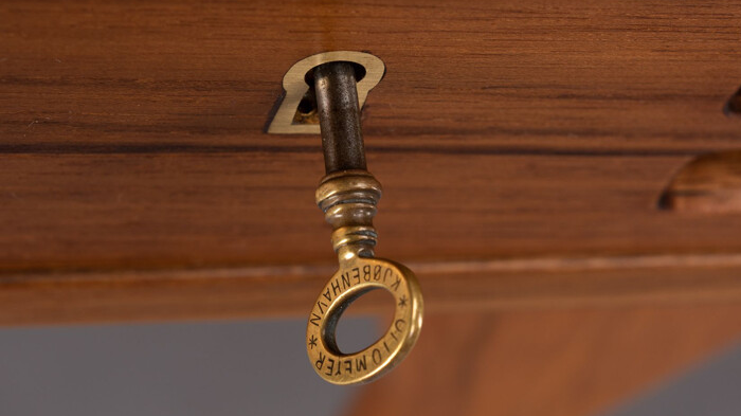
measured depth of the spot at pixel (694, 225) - 0.435 meters
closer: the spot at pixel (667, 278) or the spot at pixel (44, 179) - the spot at pixel (44, 179)
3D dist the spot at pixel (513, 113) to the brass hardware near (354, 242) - 0.050 meters
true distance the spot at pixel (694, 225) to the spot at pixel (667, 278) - 0.030 meters
